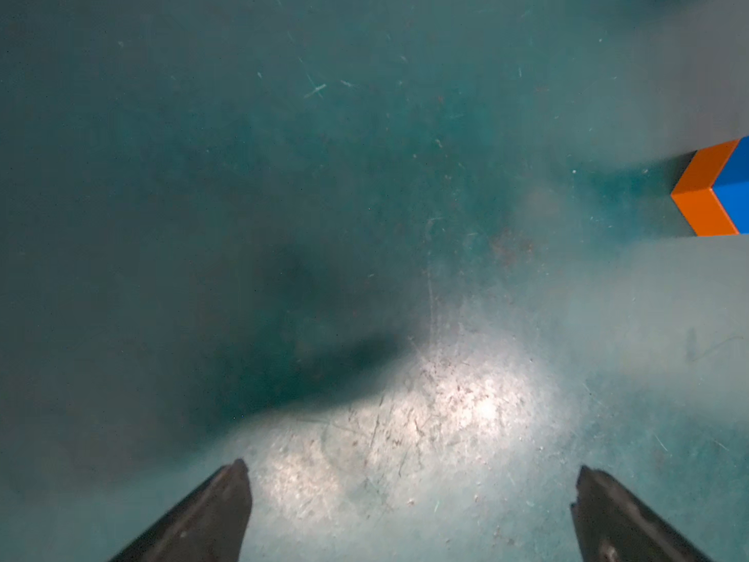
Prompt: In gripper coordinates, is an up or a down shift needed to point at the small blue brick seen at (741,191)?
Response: up

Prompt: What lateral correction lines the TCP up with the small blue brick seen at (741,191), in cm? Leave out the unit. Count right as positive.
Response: 14.1

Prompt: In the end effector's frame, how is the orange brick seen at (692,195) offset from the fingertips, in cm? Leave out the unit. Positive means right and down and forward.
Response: [13.5, -5.4, 10.7]

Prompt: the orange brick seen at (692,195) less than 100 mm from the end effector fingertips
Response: no

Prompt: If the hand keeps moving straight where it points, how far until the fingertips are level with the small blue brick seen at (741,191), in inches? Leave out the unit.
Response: 3.5

